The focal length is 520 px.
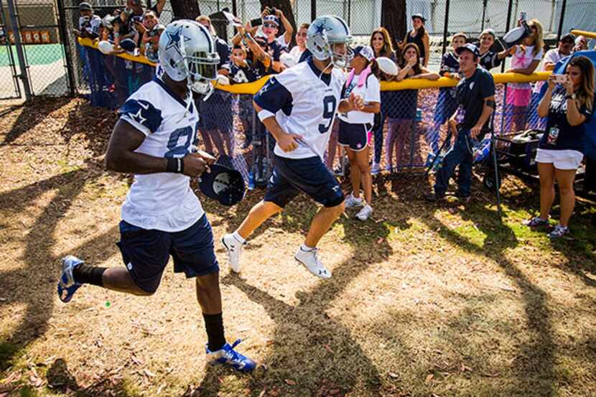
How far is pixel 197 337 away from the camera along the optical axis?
4.04 m

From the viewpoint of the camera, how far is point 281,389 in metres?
3.52

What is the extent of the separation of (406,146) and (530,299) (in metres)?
3.77

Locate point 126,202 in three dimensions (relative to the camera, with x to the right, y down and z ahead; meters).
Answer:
(-1.11, 0.03, 3.39)

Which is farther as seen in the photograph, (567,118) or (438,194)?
(438,194)

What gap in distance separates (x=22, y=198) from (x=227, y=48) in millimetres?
3362

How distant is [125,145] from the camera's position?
2969mm

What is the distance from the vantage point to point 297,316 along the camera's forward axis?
170 inches

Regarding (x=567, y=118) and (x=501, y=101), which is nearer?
(x=567, y=118)

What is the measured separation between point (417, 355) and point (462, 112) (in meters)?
3.81

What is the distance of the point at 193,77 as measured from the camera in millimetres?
3129

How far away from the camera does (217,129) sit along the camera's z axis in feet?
23.7

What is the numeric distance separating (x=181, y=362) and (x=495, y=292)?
279 cm

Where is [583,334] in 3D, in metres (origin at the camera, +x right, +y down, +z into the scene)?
(2.22, 1.06, 4.08)

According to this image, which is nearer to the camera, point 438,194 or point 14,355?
point 14,355

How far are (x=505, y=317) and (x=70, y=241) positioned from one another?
4.42 m

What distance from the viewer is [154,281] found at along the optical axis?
11.4ft

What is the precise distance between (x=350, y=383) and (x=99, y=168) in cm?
571

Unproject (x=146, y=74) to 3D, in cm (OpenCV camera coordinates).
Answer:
(-262, -214, 904)

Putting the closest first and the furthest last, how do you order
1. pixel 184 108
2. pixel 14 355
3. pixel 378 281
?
pixel 184 108 < pixel 14 355 < pixel 378 281

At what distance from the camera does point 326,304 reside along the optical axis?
177 inches

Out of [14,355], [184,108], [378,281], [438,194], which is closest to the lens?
[184,108]

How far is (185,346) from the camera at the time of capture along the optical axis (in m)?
3.93
